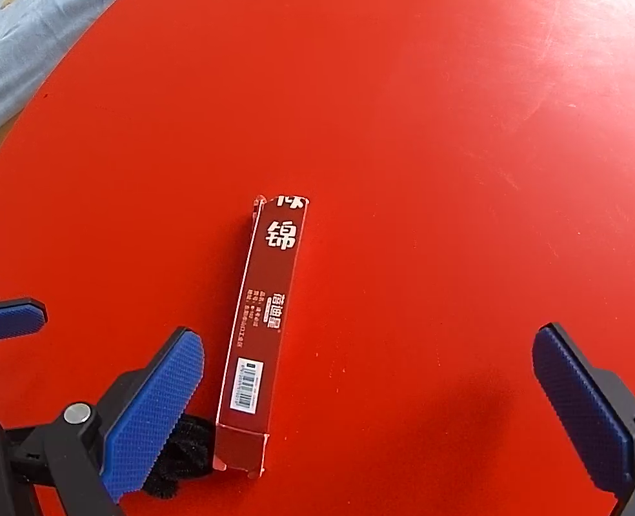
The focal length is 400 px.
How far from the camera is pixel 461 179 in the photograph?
14.0 centimetres

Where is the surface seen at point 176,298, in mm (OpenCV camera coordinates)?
(-54, 16, 146)

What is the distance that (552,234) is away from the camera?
0.413 feet

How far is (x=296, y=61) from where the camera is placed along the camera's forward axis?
176 millimetres

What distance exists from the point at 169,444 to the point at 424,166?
133 mm

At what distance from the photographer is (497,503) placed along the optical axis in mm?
101

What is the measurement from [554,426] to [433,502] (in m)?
0.05

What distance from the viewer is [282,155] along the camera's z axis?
6.23 inches

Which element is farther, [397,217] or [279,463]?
[397,217]

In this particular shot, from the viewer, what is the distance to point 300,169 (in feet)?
0.51

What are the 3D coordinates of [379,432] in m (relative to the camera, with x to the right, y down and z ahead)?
(0.018, 0.056, 0.117)

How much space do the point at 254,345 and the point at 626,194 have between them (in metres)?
0.15

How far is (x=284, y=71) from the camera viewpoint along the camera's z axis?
17.5 centimetres

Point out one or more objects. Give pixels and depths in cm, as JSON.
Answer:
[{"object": "red table", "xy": [494, 91], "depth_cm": 15.0}, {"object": "long dark-red carton", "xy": [262, 324], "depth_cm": 12.1}, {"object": "small black crumpled scrap", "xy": [181, 455], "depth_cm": 11.0}]

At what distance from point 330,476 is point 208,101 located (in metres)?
0.17

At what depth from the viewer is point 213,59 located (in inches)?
7.43

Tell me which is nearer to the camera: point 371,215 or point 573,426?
point 573,426

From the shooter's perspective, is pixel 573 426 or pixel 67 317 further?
pixel 67 317
